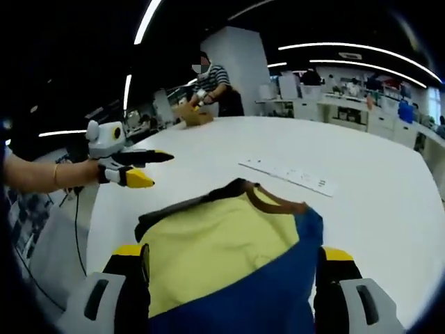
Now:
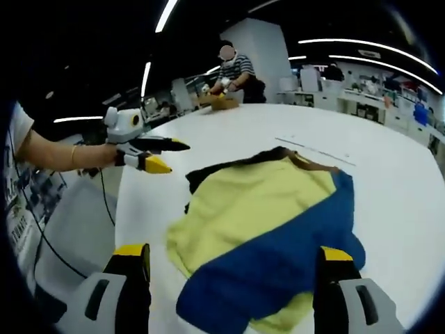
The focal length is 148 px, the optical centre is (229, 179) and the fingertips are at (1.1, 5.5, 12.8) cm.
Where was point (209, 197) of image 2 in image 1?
[159, 245]
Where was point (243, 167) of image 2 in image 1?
[192, 210]
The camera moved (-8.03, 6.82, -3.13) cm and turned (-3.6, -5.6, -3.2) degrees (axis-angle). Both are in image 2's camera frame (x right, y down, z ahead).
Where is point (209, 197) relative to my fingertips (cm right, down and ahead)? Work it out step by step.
Match in image 1: (159, 245)
Lens distortion: too large to triangulate
Estimated depth ≈ 25.4 cm
Right of the camera = (x − centre x) × depth / focal length = (209 − 229) × 25.4 / 148 = -3.4 cm
Down from the camera = (y − centre y) × depth / focal length = (197 − 179) × 25.4 / 148 = 3.1 cm
From the fingertips = (right, down, depth) − fingertips = (-3.4, 3.1, 25.4) − (1.1, 5.5, 12.8) = (-4.5, -2.4, 12.6) cm
Between the fingers? no
